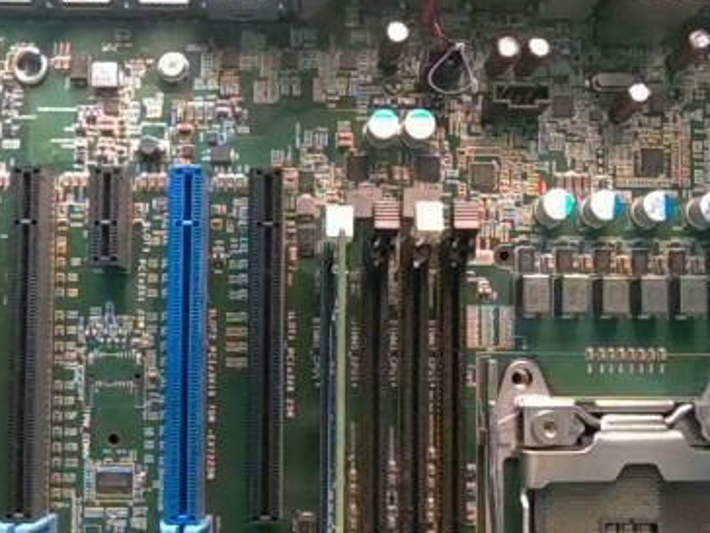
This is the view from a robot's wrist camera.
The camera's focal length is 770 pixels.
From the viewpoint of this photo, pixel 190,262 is 19.4 centimeters away.
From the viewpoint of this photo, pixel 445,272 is 20.3 centimeters away.
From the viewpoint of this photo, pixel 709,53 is 22.1 centimeters away.
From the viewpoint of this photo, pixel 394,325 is 20.2 centimeters away.
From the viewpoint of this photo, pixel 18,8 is 20.3 centimeters away.
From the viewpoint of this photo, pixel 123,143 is 20.5 centimeters away.
